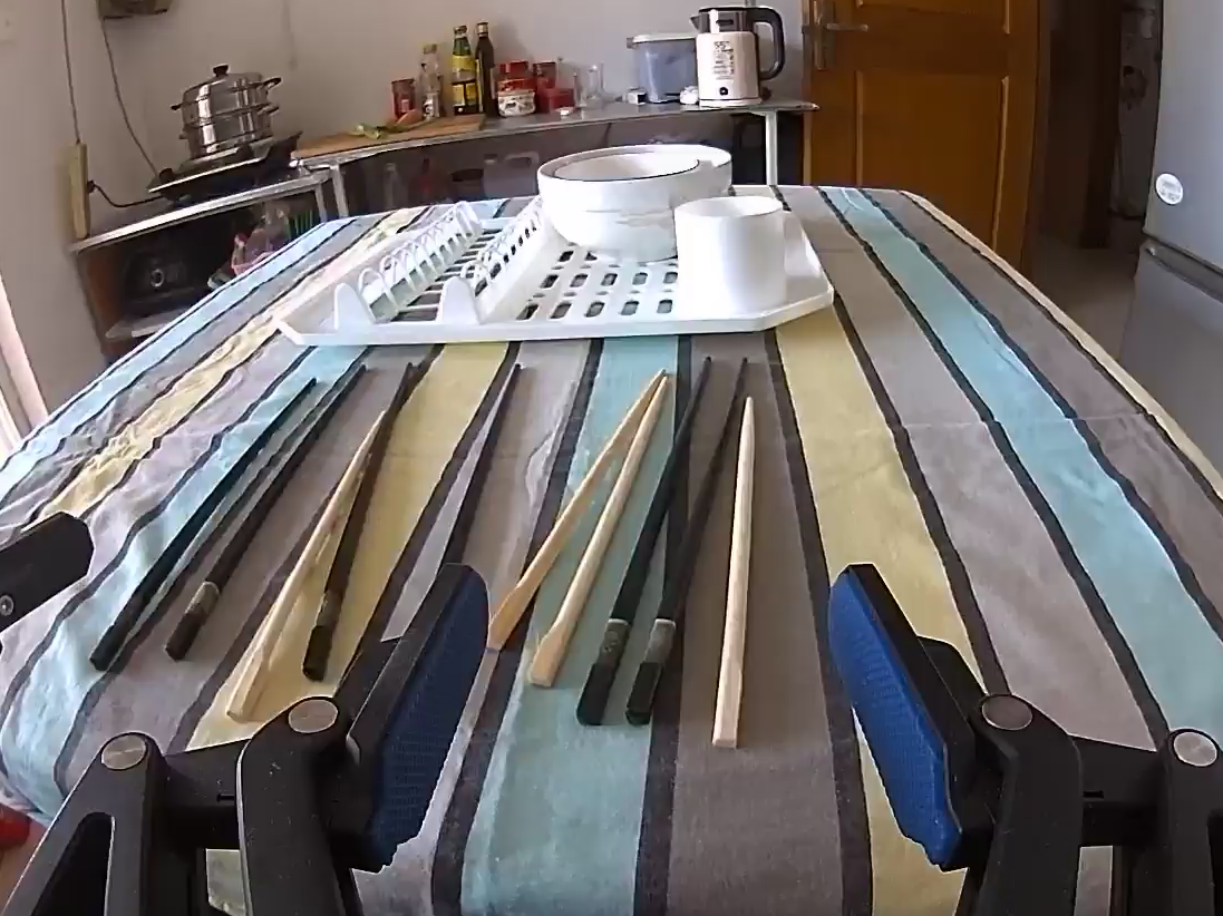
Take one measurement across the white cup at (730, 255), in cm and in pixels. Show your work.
Actual size ≈ 6.5 cm
Opposite edges: (678, 258), (785, 253)
Size in pixels = √((785 - 678)² + (258 - 253)²) = 107 px
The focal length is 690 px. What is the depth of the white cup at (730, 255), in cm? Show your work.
Depth = focal length · actual size / size in pixels = 690 · 6.5 / 107 = 41.9 cm
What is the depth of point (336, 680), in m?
0.20
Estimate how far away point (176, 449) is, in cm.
32.8
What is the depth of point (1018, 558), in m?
0.23
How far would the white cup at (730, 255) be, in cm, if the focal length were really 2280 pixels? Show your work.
Depth = focal length · actual size / size in pixels = 2280 · 6.5 / 107 = 138.5 cm
